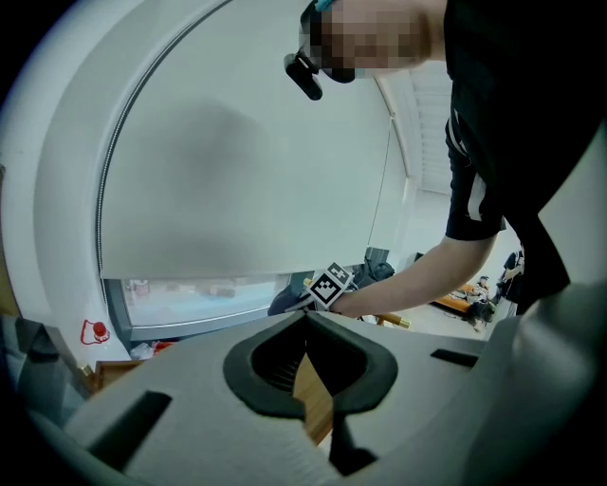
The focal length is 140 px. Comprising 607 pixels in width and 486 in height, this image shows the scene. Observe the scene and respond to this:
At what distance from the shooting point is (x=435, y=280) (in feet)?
0.720

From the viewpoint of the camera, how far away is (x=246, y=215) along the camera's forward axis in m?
0.456

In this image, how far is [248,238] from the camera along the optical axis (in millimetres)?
482

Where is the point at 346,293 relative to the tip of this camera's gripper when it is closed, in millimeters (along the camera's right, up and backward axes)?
(94, -67, -218)

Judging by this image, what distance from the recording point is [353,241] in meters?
1.086

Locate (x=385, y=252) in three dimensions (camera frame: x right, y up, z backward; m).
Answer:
(1.506, -0.157, -2.461)

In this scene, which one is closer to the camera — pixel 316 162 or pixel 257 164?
pixel 257 164

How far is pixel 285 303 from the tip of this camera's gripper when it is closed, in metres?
0.317

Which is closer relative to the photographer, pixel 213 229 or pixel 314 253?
pixel 213 229

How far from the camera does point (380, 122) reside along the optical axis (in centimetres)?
108.1

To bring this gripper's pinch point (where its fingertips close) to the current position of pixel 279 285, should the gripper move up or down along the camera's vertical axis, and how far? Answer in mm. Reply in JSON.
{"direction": "down", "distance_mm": 241}

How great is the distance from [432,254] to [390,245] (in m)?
2.292

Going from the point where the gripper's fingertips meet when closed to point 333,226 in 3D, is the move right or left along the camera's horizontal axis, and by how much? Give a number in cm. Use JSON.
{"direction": "right", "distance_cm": 16.4}

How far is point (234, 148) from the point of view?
368 millimetres

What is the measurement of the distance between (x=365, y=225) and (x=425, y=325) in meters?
2.027

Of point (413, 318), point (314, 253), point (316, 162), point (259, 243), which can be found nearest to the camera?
point (259, 243)

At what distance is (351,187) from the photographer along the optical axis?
893 mm

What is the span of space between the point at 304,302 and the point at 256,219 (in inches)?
12.55

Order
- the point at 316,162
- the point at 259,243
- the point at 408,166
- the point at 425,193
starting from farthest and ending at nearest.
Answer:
the point at 425,193
the point at 408,166
the point at 316,162
the point at 259,243

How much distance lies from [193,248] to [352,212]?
3.048 ft

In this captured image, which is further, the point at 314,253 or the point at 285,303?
the point at 314,253

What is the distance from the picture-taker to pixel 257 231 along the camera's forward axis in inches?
19.67

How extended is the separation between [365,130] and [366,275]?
4.566 ft

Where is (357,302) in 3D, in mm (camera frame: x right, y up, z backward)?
(122, -137, -309)

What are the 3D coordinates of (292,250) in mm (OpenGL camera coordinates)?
(-53, -30, -643)

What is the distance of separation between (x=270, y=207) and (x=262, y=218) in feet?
0.176

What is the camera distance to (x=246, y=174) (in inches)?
16.43
